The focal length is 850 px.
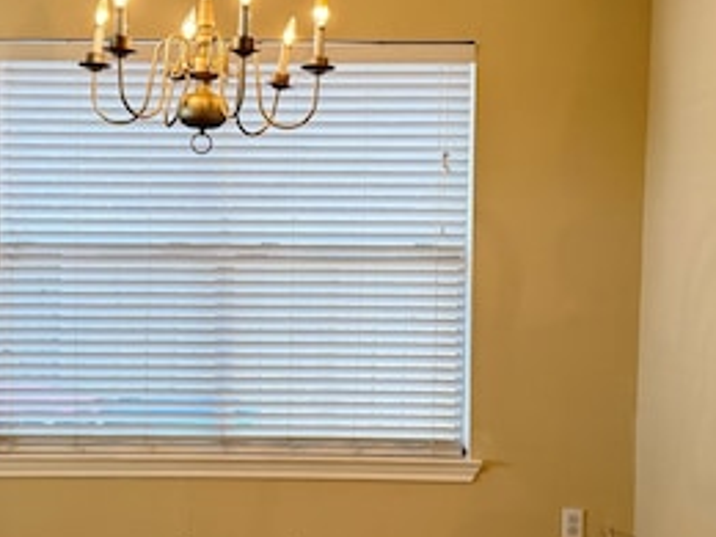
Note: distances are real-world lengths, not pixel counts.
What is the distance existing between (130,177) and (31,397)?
0.90 meters

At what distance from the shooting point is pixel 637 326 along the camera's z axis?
10.6ft

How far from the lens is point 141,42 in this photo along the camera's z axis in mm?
2948

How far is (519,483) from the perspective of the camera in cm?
319

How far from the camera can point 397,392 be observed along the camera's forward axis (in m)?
3.20

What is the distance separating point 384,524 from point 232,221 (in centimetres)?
125

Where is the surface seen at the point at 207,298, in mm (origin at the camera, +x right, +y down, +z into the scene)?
(-570, 113, 3095)

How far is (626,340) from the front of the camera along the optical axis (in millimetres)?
3234

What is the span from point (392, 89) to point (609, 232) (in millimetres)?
939

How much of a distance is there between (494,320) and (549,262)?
11.3 inches

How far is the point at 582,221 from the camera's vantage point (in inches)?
126

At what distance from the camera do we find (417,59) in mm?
3124

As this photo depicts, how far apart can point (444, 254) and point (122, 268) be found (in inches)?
46.9

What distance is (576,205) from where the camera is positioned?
319cm

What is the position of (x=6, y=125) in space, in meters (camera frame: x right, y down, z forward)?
(-1.29, -0.52, 2.94)

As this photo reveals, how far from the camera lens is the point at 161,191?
10.00 ft

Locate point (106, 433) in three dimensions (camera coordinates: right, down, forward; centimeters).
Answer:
(-95, 62, 304)

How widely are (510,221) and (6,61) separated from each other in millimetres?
1915
